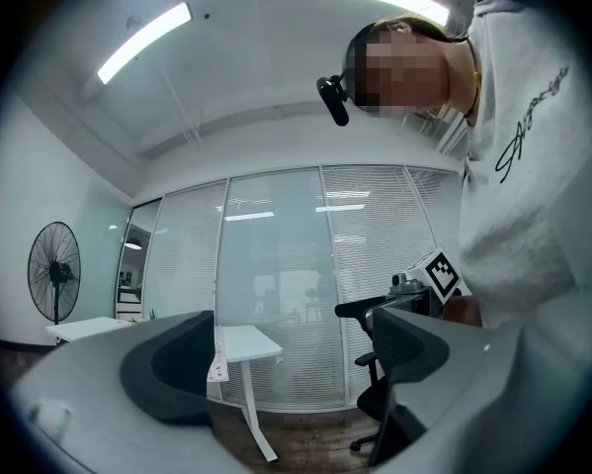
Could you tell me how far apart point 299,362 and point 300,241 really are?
roughly 1.040 m
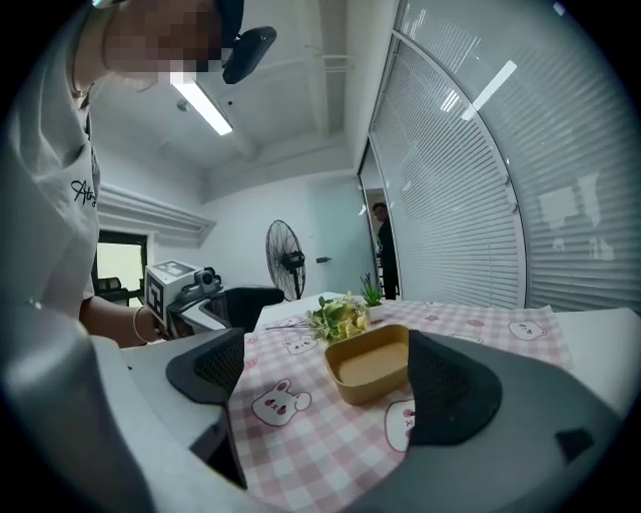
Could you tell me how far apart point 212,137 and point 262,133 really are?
roughly 0.911 m
